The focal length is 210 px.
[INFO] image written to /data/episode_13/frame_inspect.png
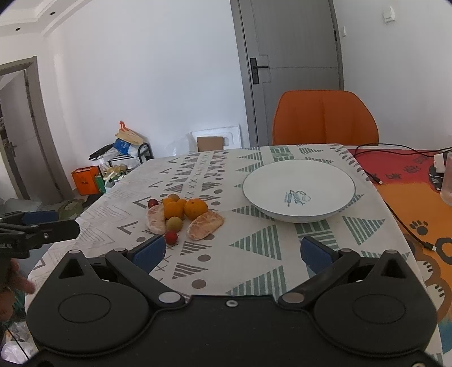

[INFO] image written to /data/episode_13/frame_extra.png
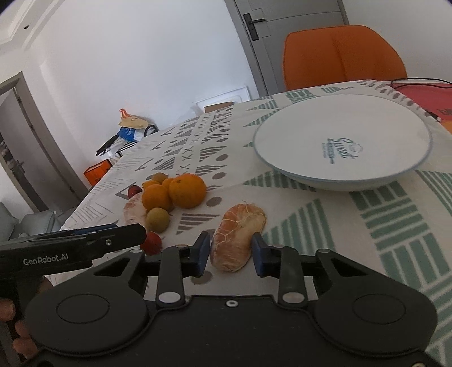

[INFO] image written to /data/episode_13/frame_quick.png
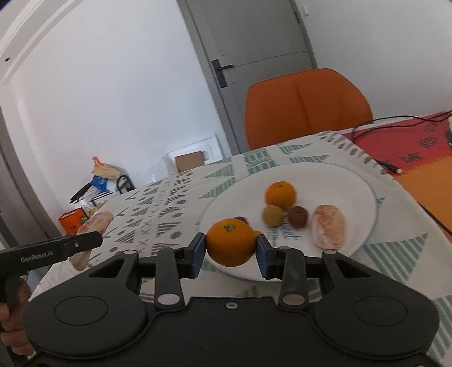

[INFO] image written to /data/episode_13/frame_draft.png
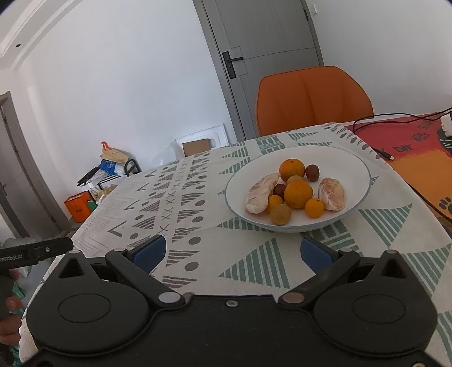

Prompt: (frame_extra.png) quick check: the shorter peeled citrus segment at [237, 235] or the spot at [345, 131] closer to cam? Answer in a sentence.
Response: Weighing the shorter peeled citrus segment at [237, 235] against the spot at [345, 131] for camera distance, the nearer is the shorter peeled citrus segment at [237, 235].

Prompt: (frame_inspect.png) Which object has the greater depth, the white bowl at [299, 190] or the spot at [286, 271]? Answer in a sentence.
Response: Between the white bowl at [299, 190] and the spot at [286, 271], the one lying at greater depth is the white bowl at [299, 190].

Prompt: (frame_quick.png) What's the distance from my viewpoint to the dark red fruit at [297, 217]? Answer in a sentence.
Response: The estimated depth of the dark red fruit at [297, 217] from the camera is 0.23 m.

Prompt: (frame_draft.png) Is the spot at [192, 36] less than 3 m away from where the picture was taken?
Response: Yes

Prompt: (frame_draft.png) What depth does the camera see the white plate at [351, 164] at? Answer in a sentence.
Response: The estimated depth of the white plate at [351, 164] from the camera is 0.28 m.

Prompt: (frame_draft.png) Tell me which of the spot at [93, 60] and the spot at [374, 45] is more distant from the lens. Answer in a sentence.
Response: Ranking the spot at [93, 60] and the spot at [374, 45] by depth, the farther comes out as the spot at [93, 60].

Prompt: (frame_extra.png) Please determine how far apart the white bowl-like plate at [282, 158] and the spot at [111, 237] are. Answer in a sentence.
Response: A string stretched from the white bowl-like plate at [282, 158] to the spot at [111, 237] would measure 0.19 m.

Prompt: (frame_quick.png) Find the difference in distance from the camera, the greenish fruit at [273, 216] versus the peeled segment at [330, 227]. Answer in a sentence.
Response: The depth of the greenish fruit at [273, 216] exceeds that of the peeled segment at [330, 227] by 0.05 m.

